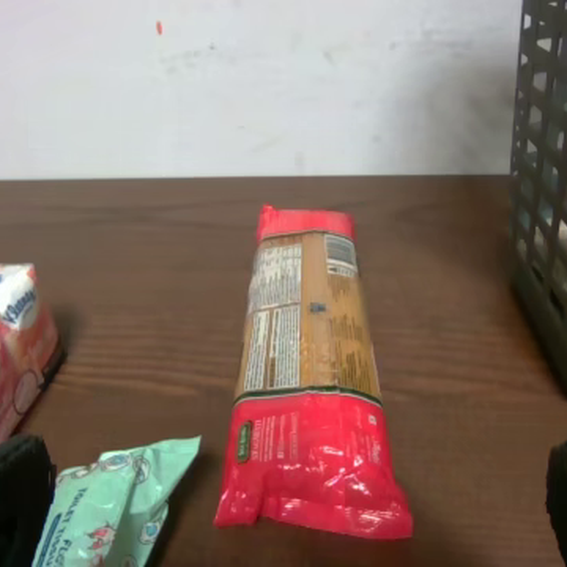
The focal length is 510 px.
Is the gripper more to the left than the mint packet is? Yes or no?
no
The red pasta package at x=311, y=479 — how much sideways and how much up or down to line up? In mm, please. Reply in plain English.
It needs 7 mm to the right and 119 mm down.
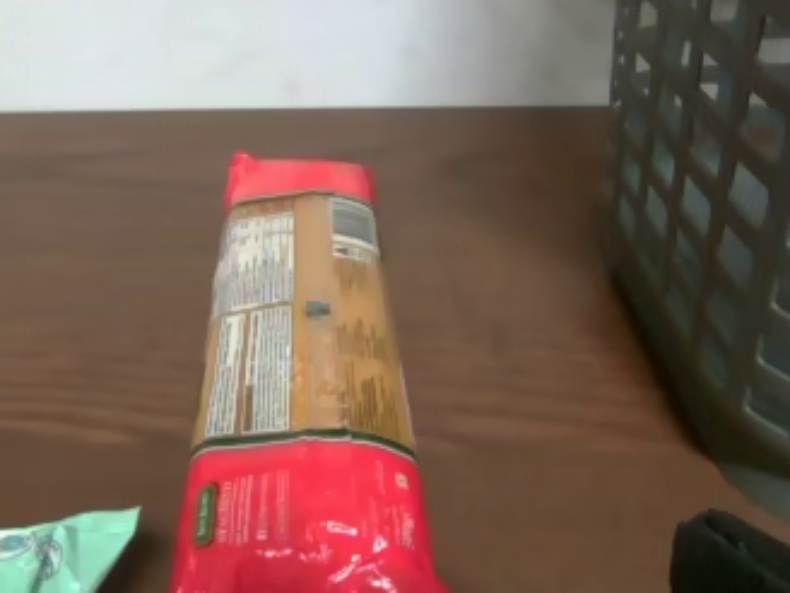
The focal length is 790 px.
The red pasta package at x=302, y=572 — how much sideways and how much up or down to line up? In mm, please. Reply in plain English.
It needs 5 mm to the right and 120 mm down.
